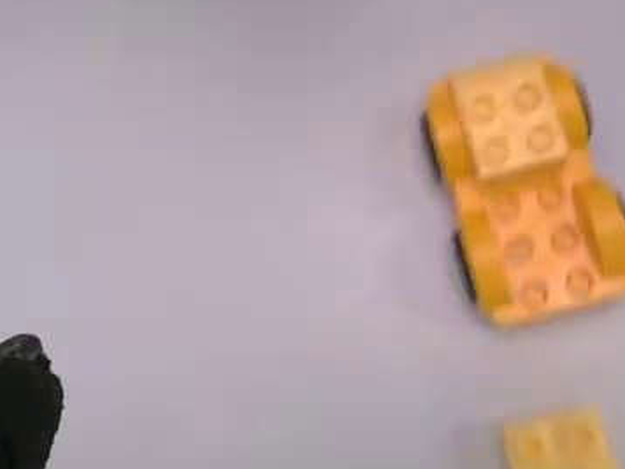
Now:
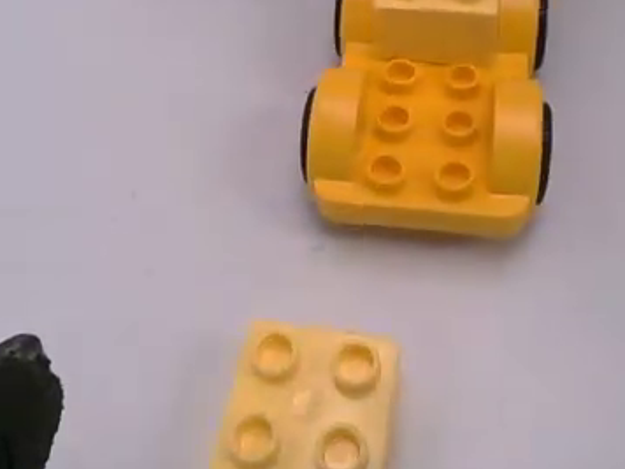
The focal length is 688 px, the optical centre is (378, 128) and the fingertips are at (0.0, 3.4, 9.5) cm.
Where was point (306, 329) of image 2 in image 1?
[541, 427]
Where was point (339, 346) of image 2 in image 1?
[568, 433]
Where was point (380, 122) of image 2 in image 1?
[514, 251]
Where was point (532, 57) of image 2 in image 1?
[587, 141]
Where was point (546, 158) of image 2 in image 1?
out of view
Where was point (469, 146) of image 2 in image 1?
[577, 247]
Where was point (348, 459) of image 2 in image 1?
out of view
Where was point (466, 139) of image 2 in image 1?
[573, 243]
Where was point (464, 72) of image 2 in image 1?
[550, 186]
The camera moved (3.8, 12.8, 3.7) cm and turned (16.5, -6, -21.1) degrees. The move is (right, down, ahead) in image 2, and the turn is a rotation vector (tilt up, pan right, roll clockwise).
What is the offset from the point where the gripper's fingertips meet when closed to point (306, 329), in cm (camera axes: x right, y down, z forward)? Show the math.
Match in image 1: (541, 427)
Lens distortion: small
Without the rotation = (541, 427) rotated by (-16.5, 6, 21.1) degrees = (470, 781)
Parallax in y = 781 - 329 = 452 px
Pixels from centre = 781 - 128 = 653 px
Depth = (focal length * move down - pixels from centre * move ahead) / parallax = (688 * 12.8 - 653 * 3.7) / 452 = (8806.4 - 2416.1) / 452 = 6390.3 / 452 = 14.1 cm
Right of the camera = (x - centre x) * depth / focal length = (306 - 378) * 14.1 / 688 = -1.5 cm
Down from the camera = (y - centre y) * depth / focal length = (329 - 128) * 14.1 / 688 = 4.1 cm
From the fingertips = (right, down, depth) - fingertips = (-1.5, 4.1, 14.1) - (0.0, 3.4, 9.5) = (-1.5, 0.7, 4.6) cm
If I closed now, would that point be between the fingertips? no
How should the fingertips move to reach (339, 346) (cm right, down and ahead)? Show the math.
Match in image 1: (568, 433)
Lens distortion: small
Without the rotation = (568, 433) rotated by (-16.5, 6, 21.1) degrees = (500, 806)
Parallax in y = 806 - 346 = 460 px
Pixels from centre = 806 - 128 = 678 px
Depth = (focal length * move down - pixels from centre * move ahead) / parallax = (688 * 12.8 - 678 * 3.7) / 460 = (8806.4 - 2508.6) / 460 = 6297.8 / 460 = 13.7 cm
Right of the camera = (x - centre x) * depth / focal length = (339 - 378) * 13.7 / 688 = -0.8 cm
Down from the camera = (y - centre y) * depth / focal length = (346 - 128) * 13.7 / 688 = 4.3 cm
From the fingertips = (right, down, depth) - fingertips = (-0.8, 4.3, 13.7) - (0.0, 3.4, 9.5) = (-0.8, 0.9, 4.2) cm
If I closed now, would that point be between the fingertips? no
